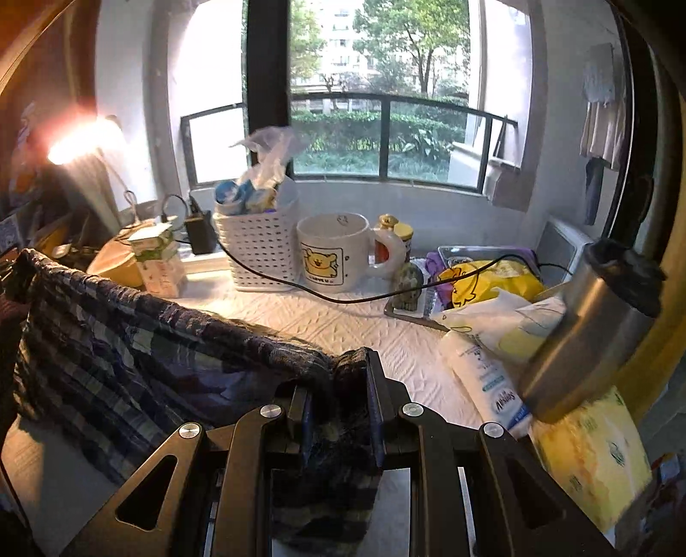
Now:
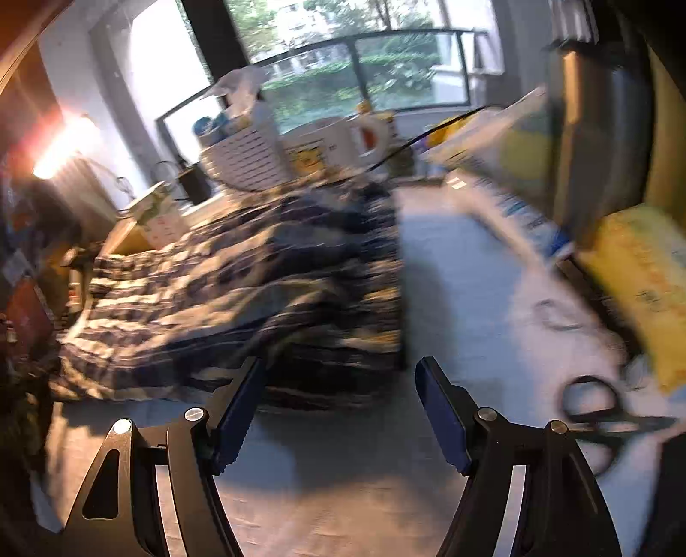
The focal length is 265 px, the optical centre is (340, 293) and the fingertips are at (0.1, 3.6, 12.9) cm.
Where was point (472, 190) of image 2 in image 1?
[461, 357]
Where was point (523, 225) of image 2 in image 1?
[494, 401]
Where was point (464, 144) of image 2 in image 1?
[473, 321]
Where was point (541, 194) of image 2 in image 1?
[523, 364]
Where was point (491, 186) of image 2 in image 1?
[479, 357]
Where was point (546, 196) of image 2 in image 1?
[525, 368]
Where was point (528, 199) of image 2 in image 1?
[508, 368]
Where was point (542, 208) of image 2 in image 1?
[516, 379]
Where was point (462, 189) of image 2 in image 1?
[453, 351]
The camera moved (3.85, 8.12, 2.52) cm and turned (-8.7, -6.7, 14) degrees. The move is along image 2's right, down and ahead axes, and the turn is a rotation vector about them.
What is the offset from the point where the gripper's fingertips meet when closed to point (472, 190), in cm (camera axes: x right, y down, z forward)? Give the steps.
Same point in image 1: (461, 357)
Lens distortion: too large to triangulate
Estimated depth ~ 19.0 cm
Right of the camera ~ 11.1 cm
Down from the camera ~ -8.6 cm
From the fingertips = (right, down, depth) - fingertips = (11.1, -8.6, 19.0) - (0.1, 3.6, 12.9) = (11.0, -12.2, 6.1) cm
Between the fingers? no
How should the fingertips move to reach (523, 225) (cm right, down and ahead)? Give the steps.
Same point in image 1: (494, 401)
Lens distortion: too large to triangulate
Estimated depth ~ 16.1 cm
Right of the camera ~ 13.9 cm
Down from the camera ~ -5.2 cm
From the fingertips = (right, down, depth) - fingertips = (13.9, -5.2, 16.1) - (0.1, 3.6, 12.9) = (13.8, -8.8, 3.2) cm
Between the fingers? no
